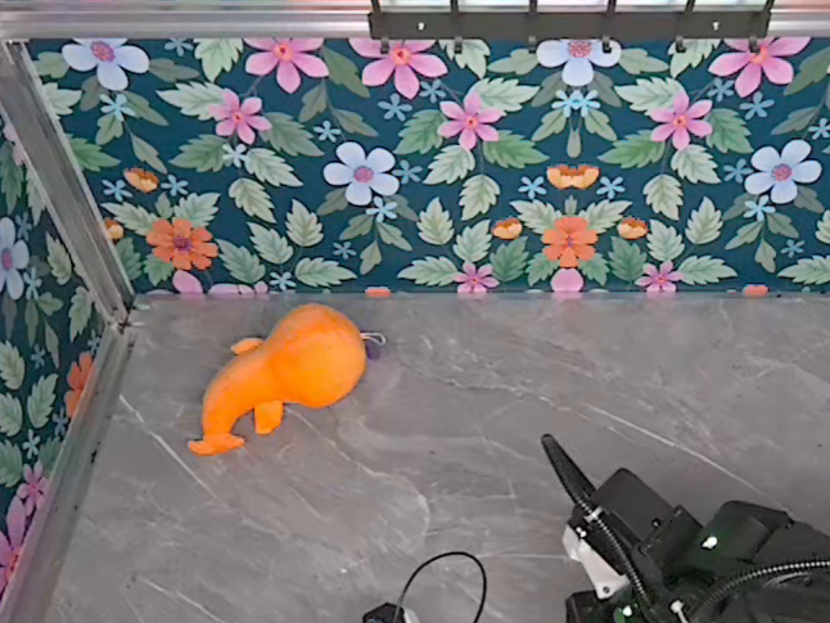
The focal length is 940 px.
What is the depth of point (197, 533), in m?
1.014
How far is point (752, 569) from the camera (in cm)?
59.7
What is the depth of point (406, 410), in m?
1.120
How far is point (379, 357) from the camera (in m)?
1.141
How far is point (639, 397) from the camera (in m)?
1.131
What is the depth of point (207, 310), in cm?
123.6
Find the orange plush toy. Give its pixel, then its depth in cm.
(315, 356), 108.3 cm
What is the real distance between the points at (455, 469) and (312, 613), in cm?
22.3
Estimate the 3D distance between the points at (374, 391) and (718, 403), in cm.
41.4
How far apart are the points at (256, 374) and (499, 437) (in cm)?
28.7
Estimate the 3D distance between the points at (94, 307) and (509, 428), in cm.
58.4
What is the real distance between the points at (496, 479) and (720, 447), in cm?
26.0
